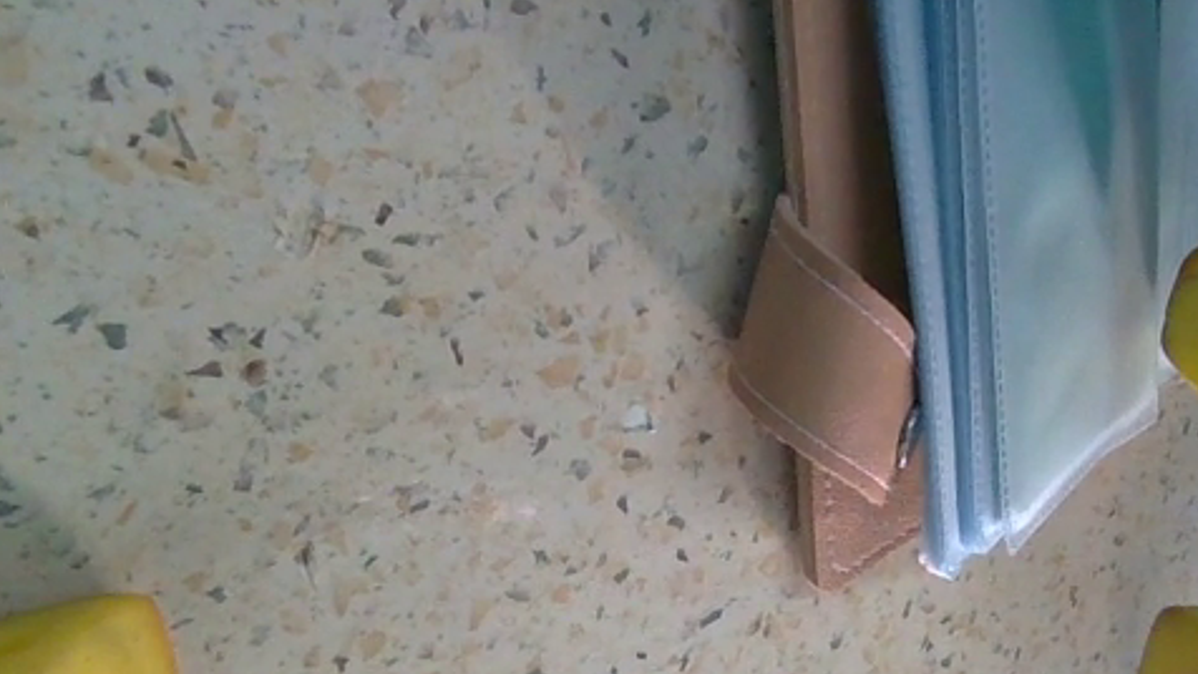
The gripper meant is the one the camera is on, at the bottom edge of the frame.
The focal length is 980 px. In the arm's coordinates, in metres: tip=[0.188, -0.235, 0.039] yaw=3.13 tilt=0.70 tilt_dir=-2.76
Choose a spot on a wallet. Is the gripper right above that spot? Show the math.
Wallet: at (1086, 23)
Spot straight below the gripper: (499, 545)
Offset right in the picture ≈ 0.090 m
Offset up in the picture ≈ 0.062 m
Picture right, in the arm's axes = (cos(yaw), sin(yaw)) = (cos(3.13), sin(3.13)) = (-1.000, 0.012)
Picture up, in the arm's axes = (-sin(yaw), cos(yaw)) = (-0.012, -1.000)
Move = offset right × picture right + offset up × picture up = 0.090 × (-1.000, 0.012) + 0.062 × (-0.012, -1.000) = (-0.091, -0.061) m
Target = tip + move = (0.188, -0.235) + (-0.091, -0.061) = (0.097, -0.296) m
Length of the move = √((-0.091)² + (-0.061)²) = 0.110 m
Lined up (within 0.02 m)? 0.110 ≥ 0.02, so no
